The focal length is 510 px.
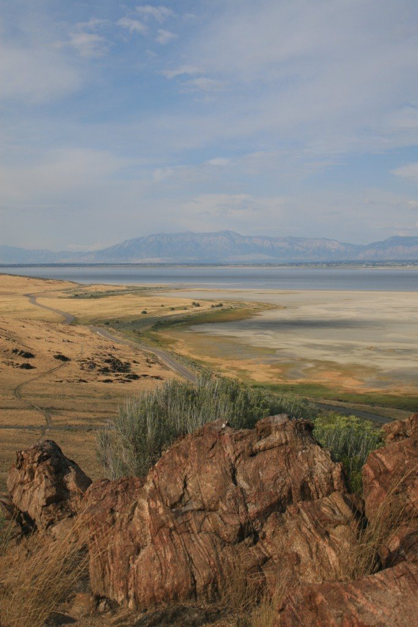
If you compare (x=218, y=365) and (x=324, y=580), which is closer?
(x=324, y=580)

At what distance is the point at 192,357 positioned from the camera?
4819 centimetres

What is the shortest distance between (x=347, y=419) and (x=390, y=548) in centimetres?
1874

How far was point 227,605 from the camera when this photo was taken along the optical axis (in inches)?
215

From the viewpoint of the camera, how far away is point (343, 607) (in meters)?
4.14

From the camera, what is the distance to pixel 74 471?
7891mm

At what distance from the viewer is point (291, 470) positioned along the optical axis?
6.24 m

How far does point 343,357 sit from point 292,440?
41820 mm

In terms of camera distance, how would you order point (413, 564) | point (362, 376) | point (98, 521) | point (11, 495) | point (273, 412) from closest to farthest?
point (413, 564) < point (98, 521) < point (11, 495) < point (273, 412) < point (362, 376)

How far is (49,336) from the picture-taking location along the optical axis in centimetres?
5047

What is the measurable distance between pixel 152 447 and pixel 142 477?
15.9ft

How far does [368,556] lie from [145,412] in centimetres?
861

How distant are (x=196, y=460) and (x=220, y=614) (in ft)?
5.77

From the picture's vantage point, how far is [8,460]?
15555mm

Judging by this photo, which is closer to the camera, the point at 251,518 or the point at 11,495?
the point at 251,518

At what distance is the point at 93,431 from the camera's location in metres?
21.0

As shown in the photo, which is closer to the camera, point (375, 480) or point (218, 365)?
point (375, 480)

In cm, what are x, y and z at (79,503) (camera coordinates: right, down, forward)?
(-178, 260, 700)

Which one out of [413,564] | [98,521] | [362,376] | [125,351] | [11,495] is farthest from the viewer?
[125,351]

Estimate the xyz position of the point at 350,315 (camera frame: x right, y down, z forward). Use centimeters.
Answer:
(2186, 24, 7912)

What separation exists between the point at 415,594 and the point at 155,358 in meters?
42.8

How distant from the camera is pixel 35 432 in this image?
19.9 m

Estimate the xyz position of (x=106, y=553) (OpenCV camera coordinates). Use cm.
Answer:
(-122, 284, 605)
